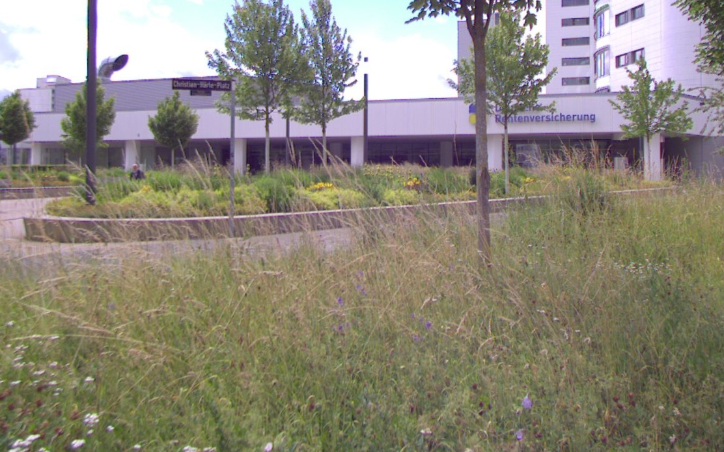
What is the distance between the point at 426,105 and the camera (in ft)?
143

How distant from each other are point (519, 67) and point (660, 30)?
3217 cm

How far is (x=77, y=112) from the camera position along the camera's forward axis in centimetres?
3402

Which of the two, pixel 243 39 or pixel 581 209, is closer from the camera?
pixel 581 209

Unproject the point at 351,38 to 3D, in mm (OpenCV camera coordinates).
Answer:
(-376, -6475, 22646)

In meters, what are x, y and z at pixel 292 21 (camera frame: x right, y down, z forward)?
(-2.14, -6.03, 19.29)

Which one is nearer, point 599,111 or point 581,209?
point 581,209

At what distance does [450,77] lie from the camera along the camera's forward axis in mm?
21338

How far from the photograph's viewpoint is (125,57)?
2551 inches

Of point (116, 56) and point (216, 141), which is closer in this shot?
point (216, 141)

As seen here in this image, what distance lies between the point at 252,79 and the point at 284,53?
2.67m

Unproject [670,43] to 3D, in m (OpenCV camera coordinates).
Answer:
(22.06, -12.57, 45.21)

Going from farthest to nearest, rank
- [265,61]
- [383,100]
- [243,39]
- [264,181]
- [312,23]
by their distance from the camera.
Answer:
[383,100], [312,23], [265,61], [243,39], [264,181]

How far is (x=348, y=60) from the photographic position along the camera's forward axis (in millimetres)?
22183

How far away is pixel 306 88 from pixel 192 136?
31368 mm

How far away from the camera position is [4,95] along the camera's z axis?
121ft

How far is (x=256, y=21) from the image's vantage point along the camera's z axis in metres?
19.0

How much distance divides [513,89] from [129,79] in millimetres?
49546

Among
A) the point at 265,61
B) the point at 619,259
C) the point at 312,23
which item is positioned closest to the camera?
the point at 619,259

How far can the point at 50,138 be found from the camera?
53.9 meters

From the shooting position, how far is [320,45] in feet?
73.3

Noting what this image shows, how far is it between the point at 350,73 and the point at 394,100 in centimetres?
2192

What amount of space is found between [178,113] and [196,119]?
833cm
